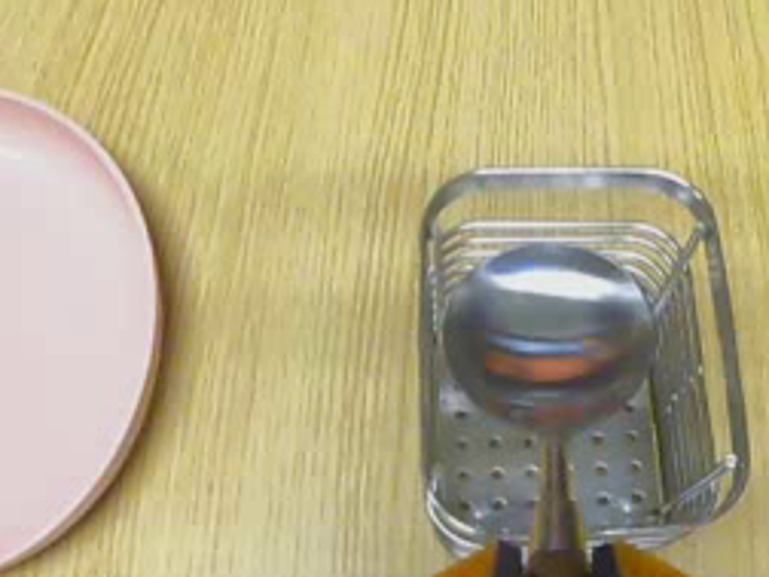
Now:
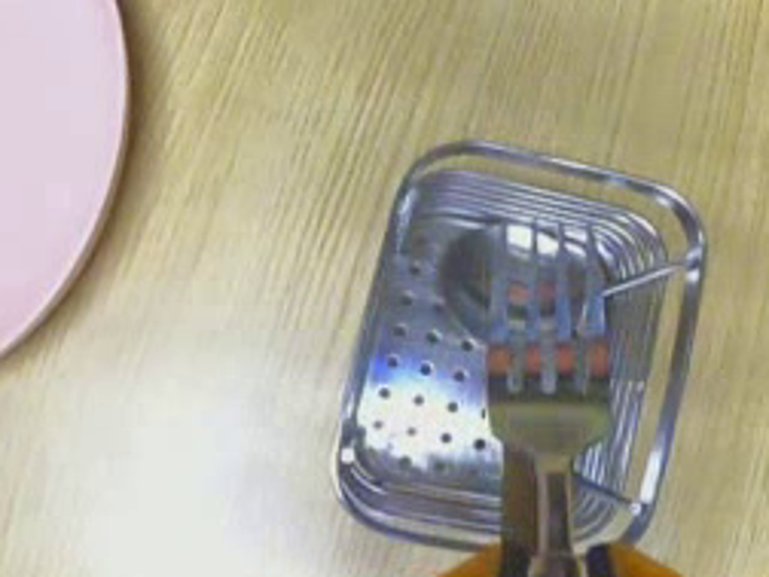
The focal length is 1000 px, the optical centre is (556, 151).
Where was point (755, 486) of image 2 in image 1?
out of view
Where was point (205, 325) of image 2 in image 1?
[274, 465]
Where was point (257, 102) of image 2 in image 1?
[276, 246]
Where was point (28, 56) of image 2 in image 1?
[53, 244]
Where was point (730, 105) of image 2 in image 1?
[709, 156]
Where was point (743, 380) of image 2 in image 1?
out of view
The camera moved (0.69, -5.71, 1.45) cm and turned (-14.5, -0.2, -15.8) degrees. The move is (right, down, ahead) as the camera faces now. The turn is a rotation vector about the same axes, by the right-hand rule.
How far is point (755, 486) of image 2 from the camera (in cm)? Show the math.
Same point in image 1: out of view, so can't triangulate
Depth ≈ 32.0 cm
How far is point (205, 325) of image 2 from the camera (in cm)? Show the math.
Same point in image 1: (274, 465)
Lens distortion: too large to triangulate
Depth ≈ 30.4 cm
